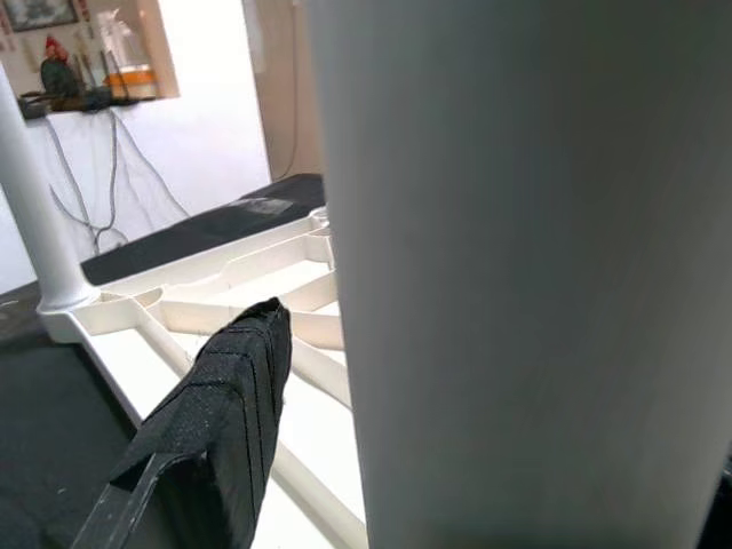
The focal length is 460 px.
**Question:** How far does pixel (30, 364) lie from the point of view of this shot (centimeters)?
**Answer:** Looks like 35.1 cm.

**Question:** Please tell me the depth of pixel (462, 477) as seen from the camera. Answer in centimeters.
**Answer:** 6.1 cm or so.

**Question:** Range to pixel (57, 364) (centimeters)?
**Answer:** Depth: 34.9 cm.

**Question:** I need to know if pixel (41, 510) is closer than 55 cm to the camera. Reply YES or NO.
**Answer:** YES

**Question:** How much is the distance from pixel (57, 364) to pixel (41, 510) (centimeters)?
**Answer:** Estimated: 14.9 cm.

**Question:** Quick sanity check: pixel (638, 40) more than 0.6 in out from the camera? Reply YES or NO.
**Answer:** YES

